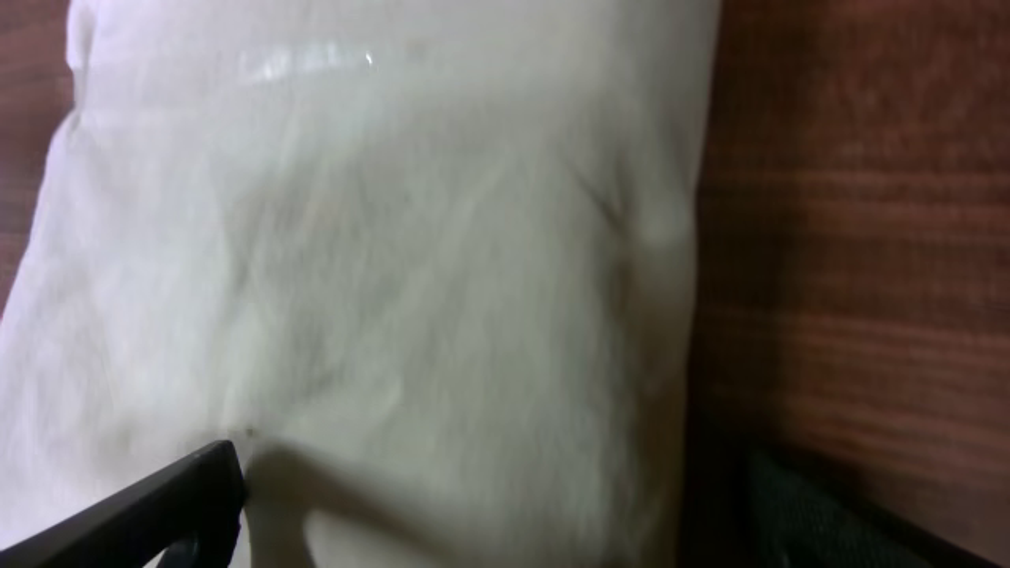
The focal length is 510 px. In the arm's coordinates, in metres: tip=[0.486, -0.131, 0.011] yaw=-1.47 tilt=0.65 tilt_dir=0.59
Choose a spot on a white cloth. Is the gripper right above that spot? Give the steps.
White cloth: pixel (355, 275)
Where the gripper would land: (499, 470)
Error right in the image ≈ -0.024 m
Error up in the image ≈ 0.036 m
Image right, in the arm's axes = (cos(yaw), sin(yaw)) = (cos(-1.47), sin(-1.47)) = (0.101, -0.995)
Image up, in the arm's axes = (-sin(yaw), cos(yaw)) = (0.995, 0.101)
Move = error right × image right + error up × image up = -0.024 × (0.101, -0.995) + 0.036 × (0.995, 0.101) = (0.033, 0.028) m
New position = tip + move = (0.486, -0.131) + (0.033, 0.028) = (0.519, -0.103) m
Distance to move = √(0.033² + 0.028²) = 0.043 m
Lined up (within 0.02 m)? 0.043 ≥ 0.02, so no
